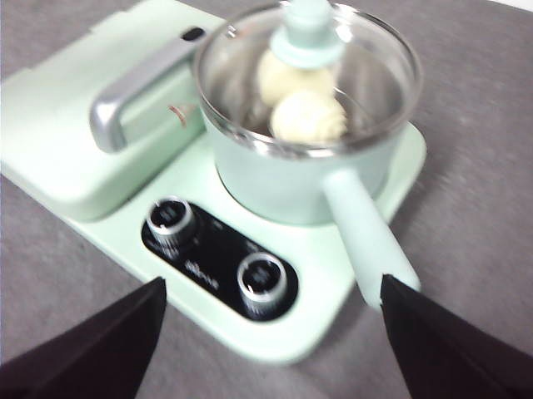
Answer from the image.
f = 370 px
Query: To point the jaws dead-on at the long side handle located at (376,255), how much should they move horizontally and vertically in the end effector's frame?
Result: right 2.2 in, down 1.3 in
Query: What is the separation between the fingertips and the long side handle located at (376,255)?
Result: 4.0 in
